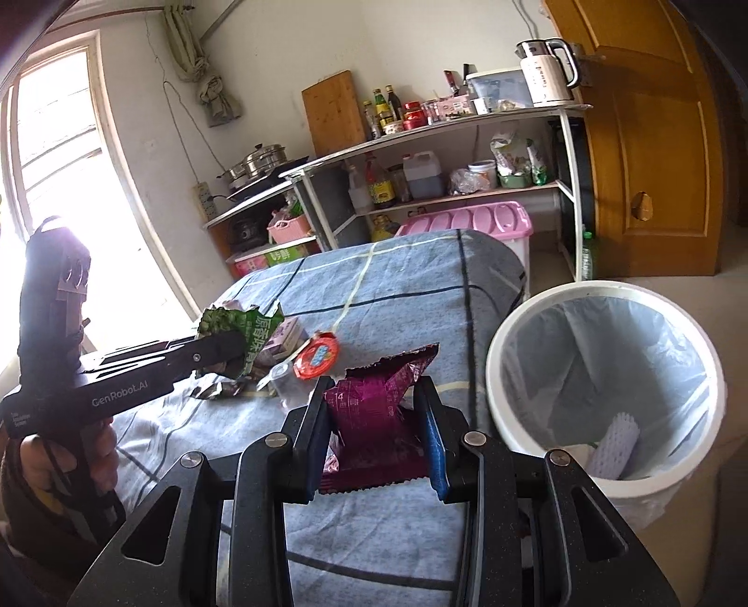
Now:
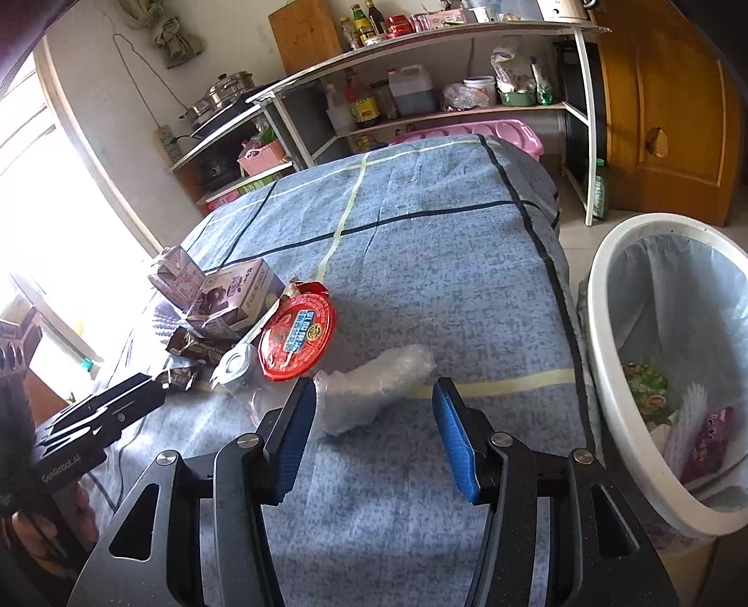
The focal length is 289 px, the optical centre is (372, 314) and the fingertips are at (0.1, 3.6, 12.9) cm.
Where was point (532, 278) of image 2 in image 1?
[455, 334]
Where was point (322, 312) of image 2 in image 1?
[333, 346]
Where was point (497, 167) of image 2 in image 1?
[461, 259]
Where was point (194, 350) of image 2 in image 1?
[246, 370]
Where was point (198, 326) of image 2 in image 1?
[252, 354]
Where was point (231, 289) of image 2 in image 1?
[276, 333]
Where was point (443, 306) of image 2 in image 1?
[400, 350]
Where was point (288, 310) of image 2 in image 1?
[313, 345]
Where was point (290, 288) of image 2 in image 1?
[314, 335]
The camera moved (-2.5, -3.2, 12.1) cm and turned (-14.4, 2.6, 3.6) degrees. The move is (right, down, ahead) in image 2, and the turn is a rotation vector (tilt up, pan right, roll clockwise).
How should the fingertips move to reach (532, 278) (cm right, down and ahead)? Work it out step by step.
Match in image 1: (455, 334)
Lens distortion: too large to triangulate
Depth: about 14.6 cm
Right of the camera: about 9.2 cm
Down from the camera: about -2.0 cm
Offset = (right, down, depth) - fingertips = (9.2, -2.0, 14.6) - (0.1, 3.6, 12.9) = (9.1, -5.6, 1.7) cm
Between the fingers? no
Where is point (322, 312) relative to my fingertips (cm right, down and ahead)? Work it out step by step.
Match in image 1: (333, 346)
Lens distortion: small
Corrected for the turn = (333, 346) rotated by (14.4, -2.6, -3.6) degrees = (319, 276)
Parallax in y = 276 - 312 = -36 px
Pixels from centre = 276 - 314 = -38 px
Depth = (focal length * move down - pixels from centre * move ahead) / parallax = (289 * (-3.2) - (-38) * 12.1) / (-36) = (-924.8 - (-459.8)) / (-36) = -465 / (-36) = 12.9 cm
Right of the camera = (x - centre x) * depth / focal length = (322 - 372) * 12.9 / 289 = -2.2 cm
Down from the camera = (y - centre y) * depth / focal length = (312 - 314) * 12.9 / 289 = -0.1 cm
Offset = (right, down, depth) - fingertips = (-2.2, -0.1, 12.9) - (0.1, 3.6, 12.9) = (-2.3, -3.7, 0.0) cm
Between the fingers? no
